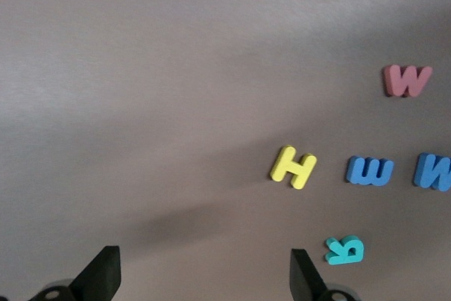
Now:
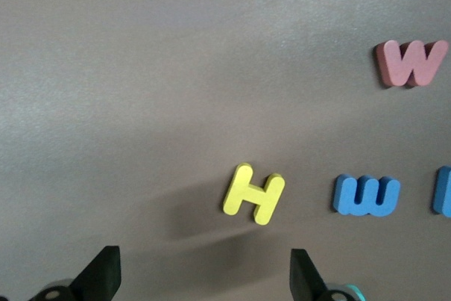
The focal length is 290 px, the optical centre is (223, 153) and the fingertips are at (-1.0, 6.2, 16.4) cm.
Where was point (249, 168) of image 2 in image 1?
[293, 149]
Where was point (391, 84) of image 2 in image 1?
[393, 94]
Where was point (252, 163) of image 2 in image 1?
[294, 146]
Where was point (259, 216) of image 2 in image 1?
[296, 183]
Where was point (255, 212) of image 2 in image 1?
[293, 180]
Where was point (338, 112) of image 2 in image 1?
[353, 111]
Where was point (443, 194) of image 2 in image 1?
[421, 172]
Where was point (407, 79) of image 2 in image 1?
[403, 91]
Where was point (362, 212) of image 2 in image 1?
[366, 182]
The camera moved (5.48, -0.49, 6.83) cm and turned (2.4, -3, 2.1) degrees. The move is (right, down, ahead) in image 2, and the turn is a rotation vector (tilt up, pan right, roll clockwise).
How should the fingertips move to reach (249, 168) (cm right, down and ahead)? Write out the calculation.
Same point in image 1: (293, 149)
Lens distortion: small
Corrected for the turn = (293, 149) rotated by (-2.4, 3, -2.1) degrees = (309, 158)
Shift in x = 309 − 249 = 60 px
Pixels from centre = 309 − 223 = 86 px
Depth = (focal length × move right − pixels from centre × move ahead) ÷ shift = (290 × 5.48 − 86 × 6.83) ÷ 60 = (1589.2 − 587.38) ÷ 60 = 1001.82 ÷ 60 = 16.7 cm
Right of the camera = (x − centre x) × depth ÷ focal length = (249 − 223) × 16.7 ÷ 290 = 1.5 cm
Down from the camera = (y − centre y) × depth ÷ focal length = (168 − 153) × 16.7 ÷ 290 = 0.9 cm
Offset = (right, down, depth) − fingertips = (1.5, 0.9, 16.7) − (-1.0, 6.2, 16.4) = (2.5, -5.3, 0.3) cm
Between the fingers? no
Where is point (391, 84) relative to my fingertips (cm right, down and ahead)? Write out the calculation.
Same point in image 1: (393, 94)
Lens distortion: small, but the point shifts too little to triangulate reliably
Depth ≈ 16.1 cm
Right of the camera = (x − centre x) × depth ÷ focal length = (391 − 223) × 16.1 ÷ 290 = 9.3 cm
Down from the camera = (y − centre y) × depth ÷ focal length = (84 − 153) × 16.1 ÷ 290 = -3.8 cm
Offset = (right, down, depth) − fingertips = (9.3, -3.8, 16.1) − (-1.0, 6.2, 16.4) = (10.3, -10.0, -0.3) cm
Between the fingers? no
